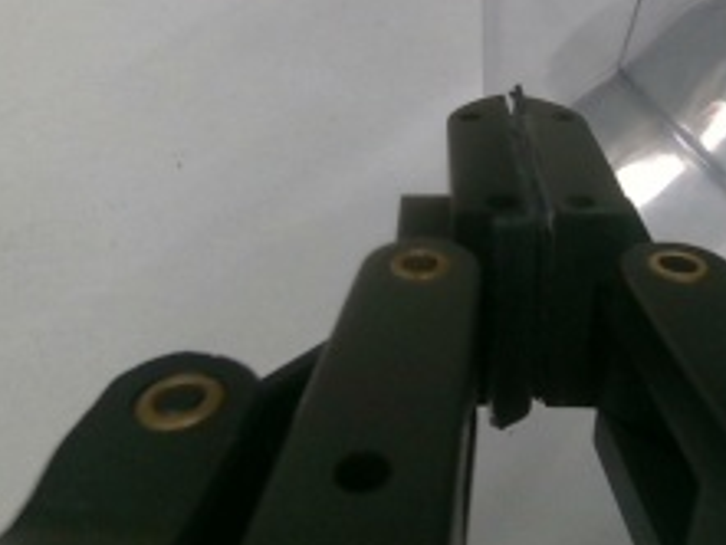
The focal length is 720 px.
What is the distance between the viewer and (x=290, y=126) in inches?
6.52

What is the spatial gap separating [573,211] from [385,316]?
0.093ft

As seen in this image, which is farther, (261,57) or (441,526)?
(261,57)

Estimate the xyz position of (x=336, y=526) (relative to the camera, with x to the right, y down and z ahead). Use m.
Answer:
(-0.002, 0.018, 0.052)

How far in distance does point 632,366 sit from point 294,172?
0.101 meters

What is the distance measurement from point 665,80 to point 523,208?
0.291ft

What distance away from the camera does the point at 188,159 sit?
167 millimetres

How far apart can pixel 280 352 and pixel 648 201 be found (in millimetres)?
83

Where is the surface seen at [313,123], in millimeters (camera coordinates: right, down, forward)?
(-11, -34, 165)

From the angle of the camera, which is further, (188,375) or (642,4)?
(642,4)

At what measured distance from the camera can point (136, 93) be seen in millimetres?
175

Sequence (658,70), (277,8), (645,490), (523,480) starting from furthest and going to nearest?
(277,8) > (658,70) > (523,480) > (645,490)

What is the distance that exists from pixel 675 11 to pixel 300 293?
0.362 feet

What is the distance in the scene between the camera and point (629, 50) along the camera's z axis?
0.159 m

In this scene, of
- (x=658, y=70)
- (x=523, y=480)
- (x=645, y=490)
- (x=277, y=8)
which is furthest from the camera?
(x=277, y=8)

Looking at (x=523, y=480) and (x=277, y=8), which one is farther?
(x=277, y=8)

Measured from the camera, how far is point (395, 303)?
76mm

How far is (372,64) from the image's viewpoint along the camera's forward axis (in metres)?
0.168

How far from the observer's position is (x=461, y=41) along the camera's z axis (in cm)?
16.6

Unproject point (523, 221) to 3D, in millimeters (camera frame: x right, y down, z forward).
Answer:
(20, -6, 87)

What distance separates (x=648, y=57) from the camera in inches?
6.18

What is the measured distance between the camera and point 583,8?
16.5 cm

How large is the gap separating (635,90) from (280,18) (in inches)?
3.44
